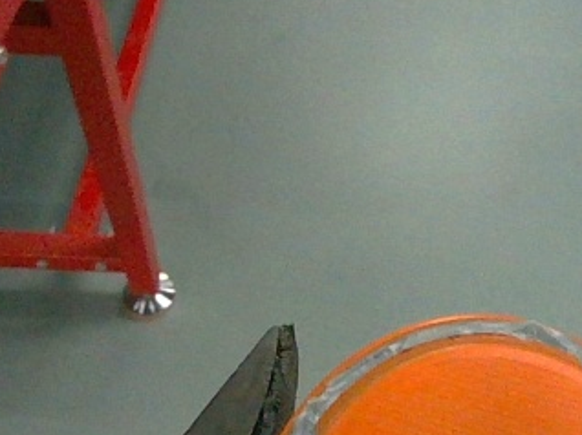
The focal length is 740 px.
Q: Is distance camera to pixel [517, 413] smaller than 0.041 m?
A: No.
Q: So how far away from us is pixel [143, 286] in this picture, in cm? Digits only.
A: 117.5
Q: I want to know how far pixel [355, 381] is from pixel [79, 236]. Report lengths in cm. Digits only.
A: 109.2
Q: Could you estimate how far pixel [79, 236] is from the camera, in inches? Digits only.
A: 44.0
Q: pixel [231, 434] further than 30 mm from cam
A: Yes.
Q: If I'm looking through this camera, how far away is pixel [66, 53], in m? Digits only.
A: 0.747
